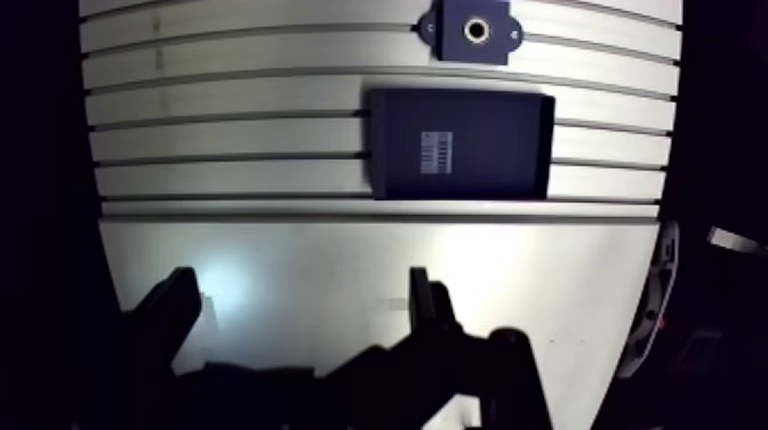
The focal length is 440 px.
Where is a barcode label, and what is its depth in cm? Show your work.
Pixel: (436, 140)
Edges: (436, 132), (436, 173)
Apparent size = 173 - 132 = 41 px
Actual size ≈ 4.9 cm
Depth = focal length · actual size / apparent size = 440 · 4.9 / 41 = 52.6 cm
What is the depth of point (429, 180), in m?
0.514
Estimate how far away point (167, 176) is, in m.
0.514
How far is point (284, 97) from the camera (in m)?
0.482
